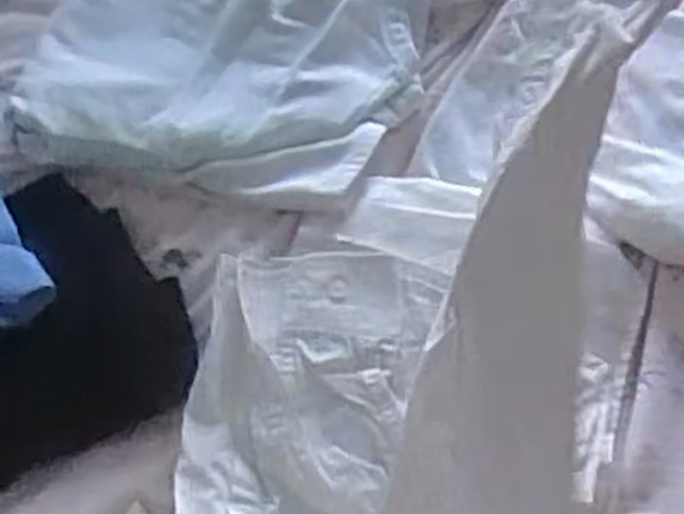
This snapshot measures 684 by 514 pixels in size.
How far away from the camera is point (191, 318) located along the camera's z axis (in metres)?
0.789

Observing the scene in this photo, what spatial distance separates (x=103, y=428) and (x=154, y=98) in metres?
0.266

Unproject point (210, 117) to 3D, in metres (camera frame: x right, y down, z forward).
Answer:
(-0.107, -0.113, 0.815)

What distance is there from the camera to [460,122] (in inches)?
32.93

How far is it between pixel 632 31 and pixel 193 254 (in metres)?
0.404

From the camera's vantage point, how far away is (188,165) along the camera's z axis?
0.815m

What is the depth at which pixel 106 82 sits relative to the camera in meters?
0.810

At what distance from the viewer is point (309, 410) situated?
71.8 centimetres

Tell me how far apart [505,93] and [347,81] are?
0.132m

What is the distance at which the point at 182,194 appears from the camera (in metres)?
0.823

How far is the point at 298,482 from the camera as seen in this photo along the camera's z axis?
2.322 feet

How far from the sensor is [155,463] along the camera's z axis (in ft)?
2.381

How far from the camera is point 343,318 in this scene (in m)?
0.735

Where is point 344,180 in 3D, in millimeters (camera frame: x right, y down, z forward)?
(1, -59, 770)

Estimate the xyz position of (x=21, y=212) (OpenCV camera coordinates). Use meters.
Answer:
(-0.253, -0.035, 0.789)

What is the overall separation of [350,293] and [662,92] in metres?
0.287

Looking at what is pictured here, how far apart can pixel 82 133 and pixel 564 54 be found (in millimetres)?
406

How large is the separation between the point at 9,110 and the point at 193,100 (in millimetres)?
155
